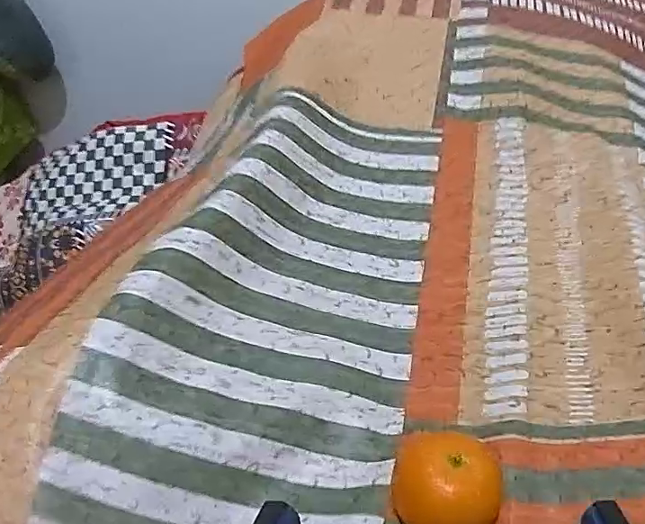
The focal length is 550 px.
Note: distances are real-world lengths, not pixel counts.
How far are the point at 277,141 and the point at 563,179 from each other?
0.145 meters

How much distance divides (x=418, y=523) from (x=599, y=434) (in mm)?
73

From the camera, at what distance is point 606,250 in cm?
22.5

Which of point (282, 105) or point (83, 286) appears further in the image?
point (282, 105)

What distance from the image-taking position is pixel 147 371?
0.189 meters

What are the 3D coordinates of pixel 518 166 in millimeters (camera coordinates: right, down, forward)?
(101, -53, 278)

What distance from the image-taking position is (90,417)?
175 millimetres

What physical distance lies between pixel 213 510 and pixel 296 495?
29 mm

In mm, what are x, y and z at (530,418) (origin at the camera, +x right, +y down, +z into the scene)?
(73, 55, 181)

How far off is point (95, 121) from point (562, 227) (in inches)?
56.22

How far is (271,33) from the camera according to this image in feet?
1.616

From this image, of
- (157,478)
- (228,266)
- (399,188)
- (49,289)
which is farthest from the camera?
(399,188)

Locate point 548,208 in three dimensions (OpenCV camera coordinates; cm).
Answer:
(10.8, -2.9, 25.3)

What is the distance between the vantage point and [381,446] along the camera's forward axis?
7.31 inches

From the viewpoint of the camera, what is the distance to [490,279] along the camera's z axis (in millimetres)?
231

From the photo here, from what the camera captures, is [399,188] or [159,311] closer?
[159,311]

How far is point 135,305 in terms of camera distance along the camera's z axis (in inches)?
7.82

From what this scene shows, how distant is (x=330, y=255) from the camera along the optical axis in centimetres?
24.8

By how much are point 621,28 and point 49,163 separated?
27.87 inches

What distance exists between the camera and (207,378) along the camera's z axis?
196 millimetres

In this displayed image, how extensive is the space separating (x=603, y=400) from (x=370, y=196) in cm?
15.0

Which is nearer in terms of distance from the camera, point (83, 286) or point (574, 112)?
point (83, 286)

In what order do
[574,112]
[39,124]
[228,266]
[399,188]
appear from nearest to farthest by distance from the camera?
[228,266]
[399,188]
[574,112]
[39,124]
